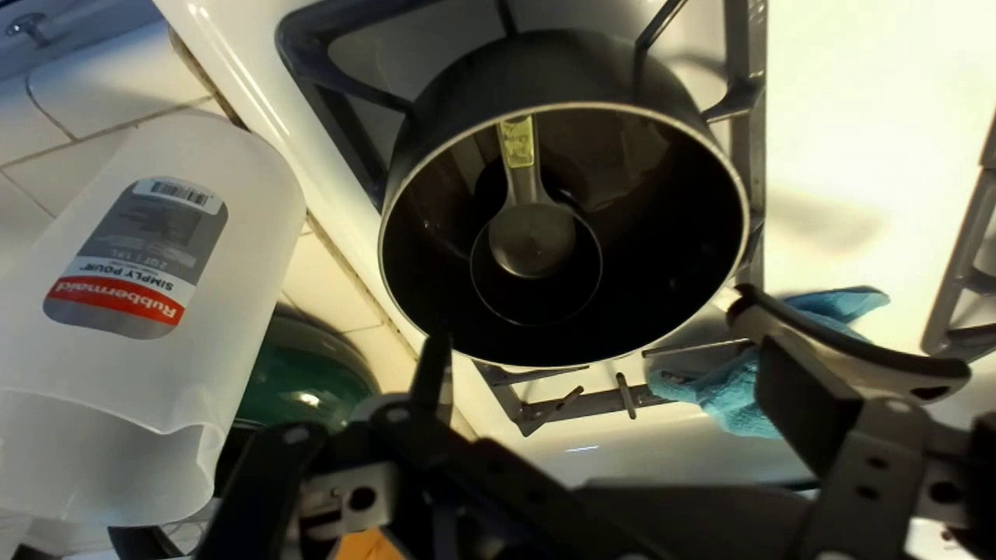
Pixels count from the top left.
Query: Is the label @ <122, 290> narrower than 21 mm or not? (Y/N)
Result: N.
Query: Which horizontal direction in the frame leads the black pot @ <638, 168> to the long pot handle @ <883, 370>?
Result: right
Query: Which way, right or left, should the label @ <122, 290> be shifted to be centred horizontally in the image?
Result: right
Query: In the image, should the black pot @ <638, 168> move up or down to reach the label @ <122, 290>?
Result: down
